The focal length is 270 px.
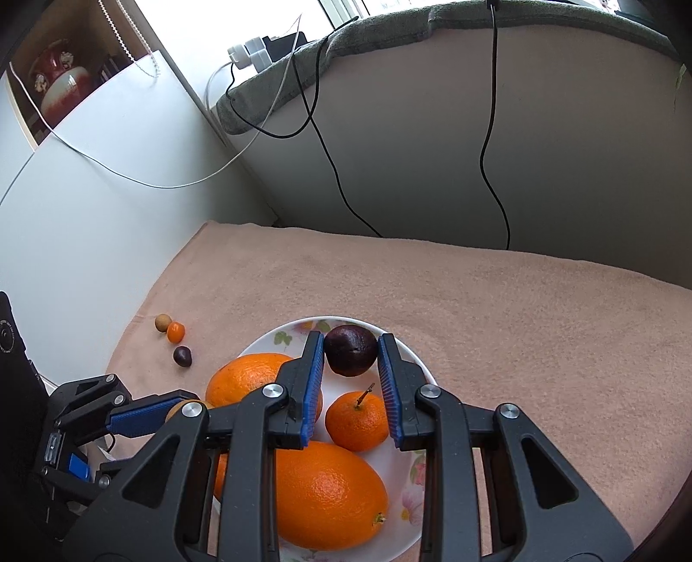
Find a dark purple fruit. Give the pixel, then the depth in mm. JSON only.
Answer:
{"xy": [350, 350], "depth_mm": 108}

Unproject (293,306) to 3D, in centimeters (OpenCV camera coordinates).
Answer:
(-5.1, 3.1, 24.6)

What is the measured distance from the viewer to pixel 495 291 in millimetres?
171

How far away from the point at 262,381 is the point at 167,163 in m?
0.484

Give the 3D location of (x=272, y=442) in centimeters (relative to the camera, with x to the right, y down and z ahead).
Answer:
(-2.1, 4.8, 6.3)

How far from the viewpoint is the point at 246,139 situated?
0.437 meters

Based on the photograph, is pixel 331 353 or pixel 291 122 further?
pixel 291 122

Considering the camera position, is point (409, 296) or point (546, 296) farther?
point (409, 296)

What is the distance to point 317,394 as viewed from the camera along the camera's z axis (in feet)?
0.289

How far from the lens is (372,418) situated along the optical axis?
0.415 ft

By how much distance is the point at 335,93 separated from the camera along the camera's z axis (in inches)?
10.93

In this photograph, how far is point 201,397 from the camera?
0.222m

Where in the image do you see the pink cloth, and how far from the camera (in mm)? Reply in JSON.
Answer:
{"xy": [475, 302], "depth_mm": 174}

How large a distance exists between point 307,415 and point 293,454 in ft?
0.188

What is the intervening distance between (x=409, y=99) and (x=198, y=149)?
42.6 centimetres

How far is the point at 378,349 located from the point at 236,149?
52.8 cm

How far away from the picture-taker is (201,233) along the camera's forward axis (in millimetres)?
467

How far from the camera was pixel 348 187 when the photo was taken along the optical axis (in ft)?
1.343

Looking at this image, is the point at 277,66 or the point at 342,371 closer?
the point at 342,371
